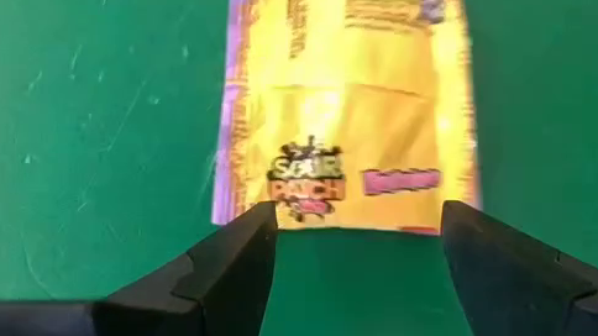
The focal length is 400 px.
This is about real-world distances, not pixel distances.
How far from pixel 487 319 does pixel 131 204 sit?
0.338 feet

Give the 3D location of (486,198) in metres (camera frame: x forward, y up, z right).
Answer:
(0.125, -0.010, 0.060)

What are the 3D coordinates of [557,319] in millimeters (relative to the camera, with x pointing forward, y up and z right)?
(60, -24, 41)

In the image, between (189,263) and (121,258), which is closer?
(189,263)

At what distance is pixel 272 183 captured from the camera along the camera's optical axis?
121 mm

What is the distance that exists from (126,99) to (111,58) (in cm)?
1.5

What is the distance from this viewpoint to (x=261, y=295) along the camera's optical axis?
0.301 ft

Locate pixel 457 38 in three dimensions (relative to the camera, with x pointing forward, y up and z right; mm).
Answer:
(123, 41, 51)

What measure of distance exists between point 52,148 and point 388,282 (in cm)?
11.2

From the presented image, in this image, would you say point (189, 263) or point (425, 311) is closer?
point (189, 263)

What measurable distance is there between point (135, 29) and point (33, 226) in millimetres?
69

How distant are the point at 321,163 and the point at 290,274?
3.5 centimetres

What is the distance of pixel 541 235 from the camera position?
123 millimetres

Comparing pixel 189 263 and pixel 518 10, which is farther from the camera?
pixel 518 10

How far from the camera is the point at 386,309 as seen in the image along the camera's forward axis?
12.1 centimetres

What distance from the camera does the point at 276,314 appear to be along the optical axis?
4.77 inches

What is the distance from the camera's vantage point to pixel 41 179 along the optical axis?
12.8cm

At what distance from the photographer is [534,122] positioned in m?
0.13

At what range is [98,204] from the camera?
0.13 meters

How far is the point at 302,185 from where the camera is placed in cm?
11.9

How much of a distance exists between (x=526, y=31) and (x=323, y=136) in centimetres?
8.3
